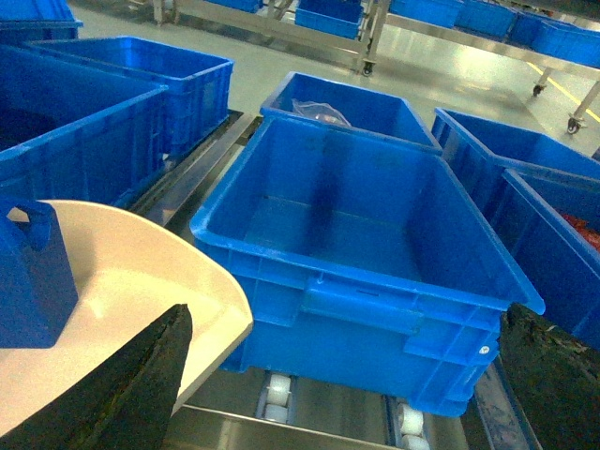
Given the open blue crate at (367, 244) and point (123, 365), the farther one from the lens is the open blue crate at (367, 244).
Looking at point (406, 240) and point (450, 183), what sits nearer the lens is point (450, 183).
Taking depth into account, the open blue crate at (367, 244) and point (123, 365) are 61.8 centimeters apart.
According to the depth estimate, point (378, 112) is 103.6 centimeters from the camera.
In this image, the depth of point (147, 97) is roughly 61.9 centimeters.
